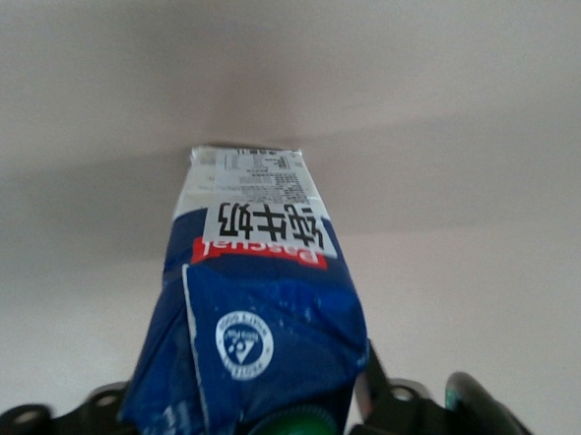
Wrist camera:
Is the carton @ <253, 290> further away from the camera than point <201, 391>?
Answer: yes
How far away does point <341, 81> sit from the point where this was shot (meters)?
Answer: 0.24 meters
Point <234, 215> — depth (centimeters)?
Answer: 17 centimeters
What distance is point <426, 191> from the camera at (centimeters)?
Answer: 29 centimeters
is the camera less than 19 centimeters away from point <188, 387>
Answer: yes
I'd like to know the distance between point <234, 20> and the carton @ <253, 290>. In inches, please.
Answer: 7 inches
